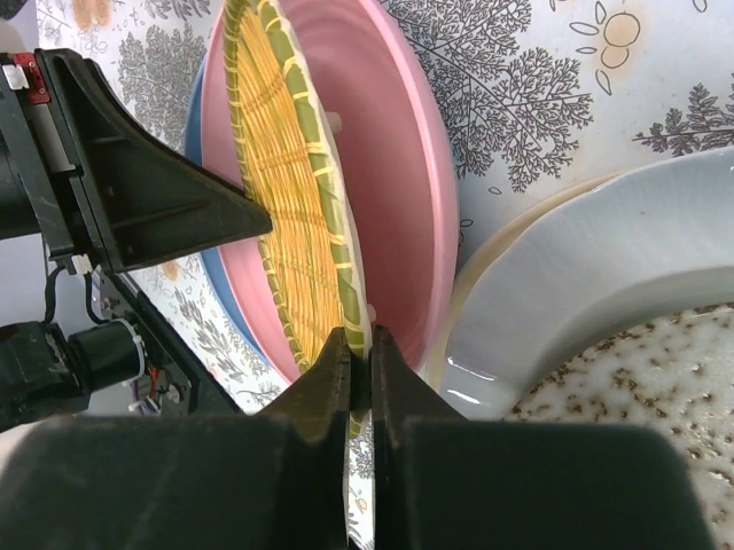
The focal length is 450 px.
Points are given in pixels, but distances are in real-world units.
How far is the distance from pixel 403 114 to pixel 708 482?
160 millimetres

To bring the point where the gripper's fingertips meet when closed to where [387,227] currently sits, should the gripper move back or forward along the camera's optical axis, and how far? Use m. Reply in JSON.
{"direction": "forward", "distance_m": 0.053}

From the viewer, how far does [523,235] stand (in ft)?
0.452

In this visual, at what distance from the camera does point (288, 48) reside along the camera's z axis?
119 millimetres

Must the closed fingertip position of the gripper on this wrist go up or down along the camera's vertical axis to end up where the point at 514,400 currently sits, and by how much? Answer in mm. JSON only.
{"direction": "down", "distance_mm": 23}

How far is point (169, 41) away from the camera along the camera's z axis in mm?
317

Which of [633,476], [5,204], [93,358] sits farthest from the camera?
[93,358]

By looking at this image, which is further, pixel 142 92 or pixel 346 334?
pixel 142 92

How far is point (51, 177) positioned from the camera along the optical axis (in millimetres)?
192

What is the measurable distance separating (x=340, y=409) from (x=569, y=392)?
0.097m

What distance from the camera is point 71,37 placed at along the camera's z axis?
1.386 ft

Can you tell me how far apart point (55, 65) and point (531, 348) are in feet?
0.724

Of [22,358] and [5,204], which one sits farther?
[22,358]

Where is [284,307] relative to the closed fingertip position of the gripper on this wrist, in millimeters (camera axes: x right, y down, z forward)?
(-45, -4, 104)

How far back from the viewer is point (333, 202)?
111 millimetres

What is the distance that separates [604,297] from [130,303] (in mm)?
459

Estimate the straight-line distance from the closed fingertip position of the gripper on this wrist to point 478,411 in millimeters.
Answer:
51

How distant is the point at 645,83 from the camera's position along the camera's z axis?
144 millimetres

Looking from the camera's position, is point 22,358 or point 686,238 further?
point 22,358

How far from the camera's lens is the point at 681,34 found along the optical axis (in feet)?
0.443

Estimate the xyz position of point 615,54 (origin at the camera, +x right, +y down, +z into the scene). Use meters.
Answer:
(0.082, -0.075, 0.147)

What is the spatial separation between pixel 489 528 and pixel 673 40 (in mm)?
164

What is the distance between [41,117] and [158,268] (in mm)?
234

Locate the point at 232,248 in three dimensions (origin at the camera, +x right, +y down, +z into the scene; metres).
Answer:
(-0.089, -0.021, 0.297)

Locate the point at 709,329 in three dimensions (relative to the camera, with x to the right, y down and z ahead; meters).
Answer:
(0.096, 0.014, 0.125)

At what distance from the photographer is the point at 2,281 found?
64.3cm

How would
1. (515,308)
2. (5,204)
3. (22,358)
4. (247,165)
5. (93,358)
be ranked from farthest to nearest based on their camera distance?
(93,358) → (22,358) → (247,165) → (5,204) → (515,308)
